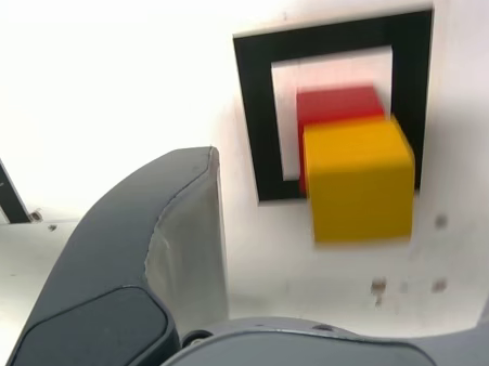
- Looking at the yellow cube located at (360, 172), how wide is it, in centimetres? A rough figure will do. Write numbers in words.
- four centimetres
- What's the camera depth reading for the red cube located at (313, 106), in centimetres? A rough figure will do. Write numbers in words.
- twenty-one centimetres
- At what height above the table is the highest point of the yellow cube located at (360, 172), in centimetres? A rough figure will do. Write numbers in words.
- eight centimetres
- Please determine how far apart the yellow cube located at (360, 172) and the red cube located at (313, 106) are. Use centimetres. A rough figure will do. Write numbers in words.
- six centimetres
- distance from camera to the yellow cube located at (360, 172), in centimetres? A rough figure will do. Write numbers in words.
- seventeen centimetres
